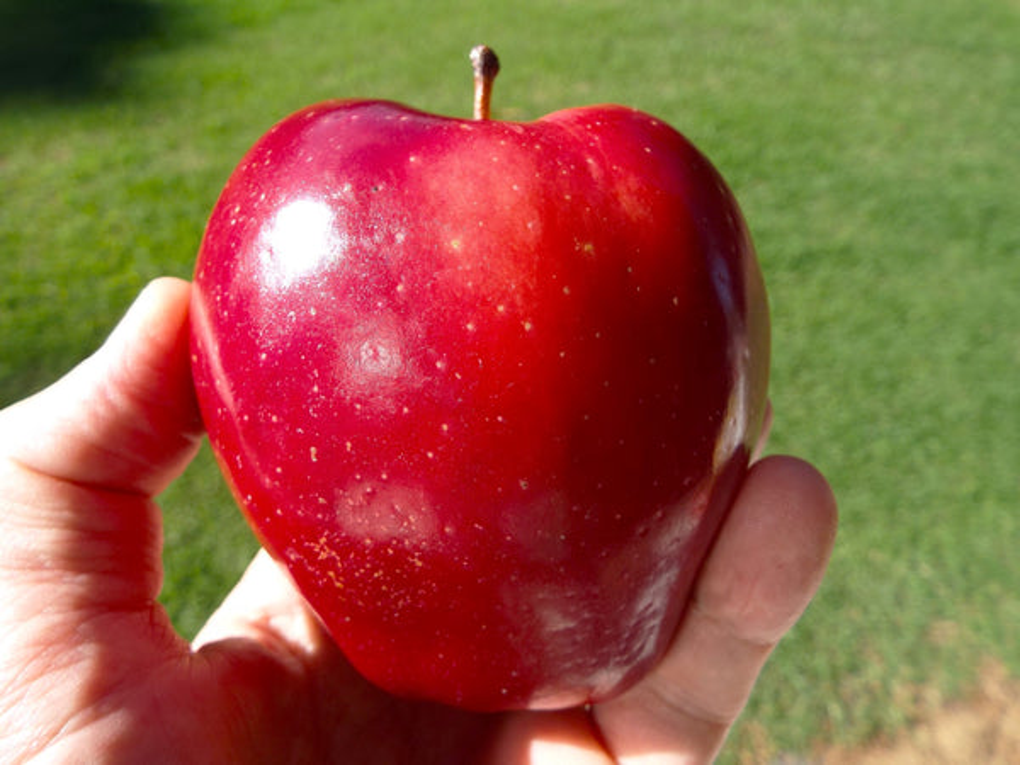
how far the spot at pixel column 17, row 487 from the apple stem at column 483, row 79
Measure in centimeters. Tell me briefly.

Looks like 9.3 centimetres.

Is the spot at pixel column 592, row 434 at less than 30 centimetres from the camera?

yep

Straight-line distance, the spot at pixel column 789, row 544 to the red apple at column 483, row 385? Measure in centimeters. Tell me briefly.

Close to 6.4 centimetres.

Estimate the camera's range to the red apple at column 483, row 385. Measure in centimeters. Tell me briefly.

I'd estimate 19.6 centimetres.

I'd like the distance from the camera to the spot at pixel column 17, row 487. Measure in centimeters. Tell me briefly.

That's 22.7 centimetres.

Using depth, how far is the spot at pixel column 560, row 604 from the spot at pixel column 592, row 434? Measure in centimeters. Tell me briefly.

2.6 centimetres

